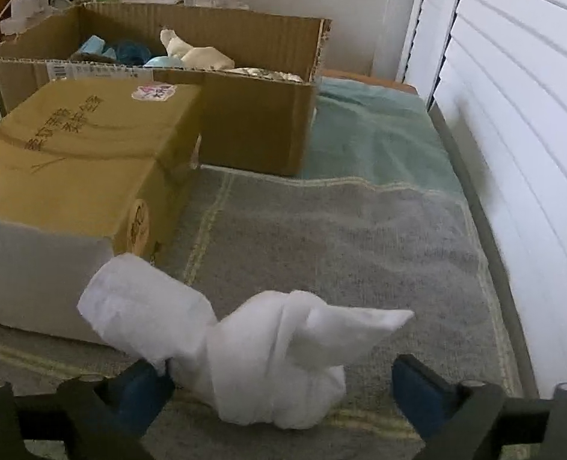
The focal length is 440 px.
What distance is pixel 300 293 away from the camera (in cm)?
12.2

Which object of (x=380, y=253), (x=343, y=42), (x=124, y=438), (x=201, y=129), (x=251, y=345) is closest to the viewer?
(x=124, y=438)

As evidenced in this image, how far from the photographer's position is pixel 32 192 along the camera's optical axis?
0.458ft

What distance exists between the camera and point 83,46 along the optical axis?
298 millimetres

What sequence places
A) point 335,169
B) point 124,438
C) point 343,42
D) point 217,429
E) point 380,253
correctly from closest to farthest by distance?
point 124,438
point 217,429
point 380,253
point 335,169
point 343,42

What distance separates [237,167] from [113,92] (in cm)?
9.2

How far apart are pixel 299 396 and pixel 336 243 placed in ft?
0.340

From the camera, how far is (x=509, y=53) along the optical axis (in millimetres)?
268

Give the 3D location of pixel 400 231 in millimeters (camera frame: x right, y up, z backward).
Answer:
(60, 0, -226)

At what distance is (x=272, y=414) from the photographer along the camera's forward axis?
0.125 metres

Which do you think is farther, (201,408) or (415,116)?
(415,116)

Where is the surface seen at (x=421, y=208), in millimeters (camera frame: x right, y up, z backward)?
(78, 13, -248)

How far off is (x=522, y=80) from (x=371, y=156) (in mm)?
115

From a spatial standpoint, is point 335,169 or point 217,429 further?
point 335,169

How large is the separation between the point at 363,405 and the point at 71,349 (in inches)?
4.55

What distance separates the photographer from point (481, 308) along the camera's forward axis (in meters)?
0.199

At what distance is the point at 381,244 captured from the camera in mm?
217

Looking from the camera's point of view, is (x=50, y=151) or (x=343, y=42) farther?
(x=343, y=42)

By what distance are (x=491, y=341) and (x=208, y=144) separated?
0.624 ft

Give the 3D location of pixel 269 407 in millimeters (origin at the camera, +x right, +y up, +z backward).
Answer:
(-4, -51, -121)

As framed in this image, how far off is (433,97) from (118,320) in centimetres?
44.2

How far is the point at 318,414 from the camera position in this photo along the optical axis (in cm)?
13.0

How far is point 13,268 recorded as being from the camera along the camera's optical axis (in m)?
0.139
